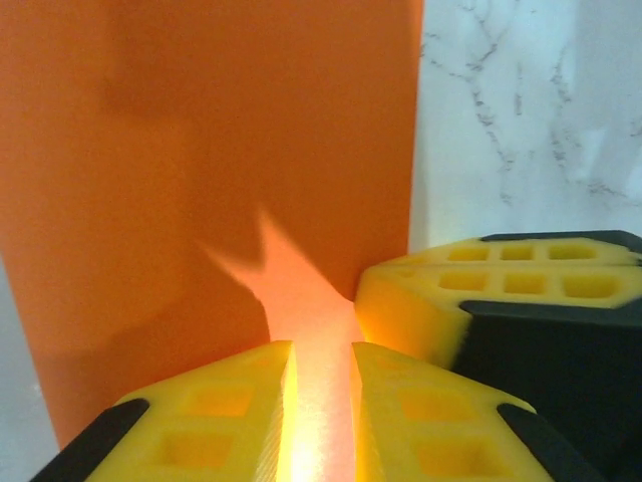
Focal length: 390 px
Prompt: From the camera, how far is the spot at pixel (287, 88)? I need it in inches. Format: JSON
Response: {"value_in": 3.4}

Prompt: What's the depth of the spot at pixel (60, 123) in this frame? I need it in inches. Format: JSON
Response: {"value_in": 2.7}

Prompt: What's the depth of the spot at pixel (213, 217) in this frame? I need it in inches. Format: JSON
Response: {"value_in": 3.4}

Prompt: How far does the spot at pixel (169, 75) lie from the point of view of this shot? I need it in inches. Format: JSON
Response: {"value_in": 2.9}

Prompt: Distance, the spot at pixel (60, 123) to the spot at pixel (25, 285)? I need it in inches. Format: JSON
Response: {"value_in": 1.2}

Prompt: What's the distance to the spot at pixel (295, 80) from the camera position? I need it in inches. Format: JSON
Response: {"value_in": 3.4}

